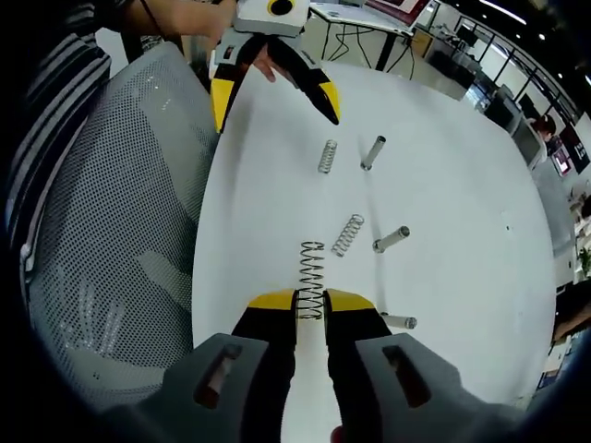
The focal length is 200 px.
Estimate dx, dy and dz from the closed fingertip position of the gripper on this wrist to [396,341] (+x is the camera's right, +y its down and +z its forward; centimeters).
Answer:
(2.9, -1.6, -7.3)

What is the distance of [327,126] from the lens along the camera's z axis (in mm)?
302

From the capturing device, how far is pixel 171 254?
185 mm

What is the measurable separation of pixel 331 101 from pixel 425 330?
0.928 ft

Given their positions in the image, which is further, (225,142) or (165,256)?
(225,142)

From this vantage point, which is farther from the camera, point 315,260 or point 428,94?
point 428,94

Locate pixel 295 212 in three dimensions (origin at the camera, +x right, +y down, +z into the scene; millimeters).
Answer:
(-9, 0, 223)

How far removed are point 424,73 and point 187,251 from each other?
162.02 inches

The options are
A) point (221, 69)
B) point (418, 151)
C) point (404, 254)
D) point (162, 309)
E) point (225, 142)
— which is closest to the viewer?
point (221, 69)

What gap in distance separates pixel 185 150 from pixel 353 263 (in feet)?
0.826

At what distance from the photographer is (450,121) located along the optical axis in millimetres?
422

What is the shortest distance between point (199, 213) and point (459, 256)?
1.265 feet

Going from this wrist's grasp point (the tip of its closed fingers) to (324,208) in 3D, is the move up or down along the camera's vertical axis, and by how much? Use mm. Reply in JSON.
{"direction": "up", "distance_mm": 67}

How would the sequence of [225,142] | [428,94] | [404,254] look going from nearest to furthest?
[404,254], [225,142], [428,94]

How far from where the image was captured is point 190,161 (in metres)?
0.227

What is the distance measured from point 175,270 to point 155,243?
0.041m

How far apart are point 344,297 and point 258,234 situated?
0.430ft

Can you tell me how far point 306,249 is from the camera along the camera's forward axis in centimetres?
19.9

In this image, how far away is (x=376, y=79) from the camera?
44.6cm

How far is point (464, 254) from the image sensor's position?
227 millimetres

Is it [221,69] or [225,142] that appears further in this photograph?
[225,142]

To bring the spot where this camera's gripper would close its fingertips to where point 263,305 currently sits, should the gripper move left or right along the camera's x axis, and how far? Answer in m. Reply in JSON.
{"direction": "left", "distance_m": 0.024}

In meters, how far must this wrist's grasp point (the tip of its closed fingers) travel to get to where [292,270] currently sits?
0.069

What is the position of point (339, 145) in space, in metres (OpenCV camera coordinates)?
(0.054, -0.103, 0.284)

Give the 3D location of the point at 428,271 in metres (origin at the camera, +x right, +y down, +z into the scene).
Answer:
(0.162, 0.077, 0.208)

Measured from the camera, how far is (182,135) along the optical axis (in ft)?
0.683

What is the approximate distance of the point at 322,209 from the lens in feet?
0.750
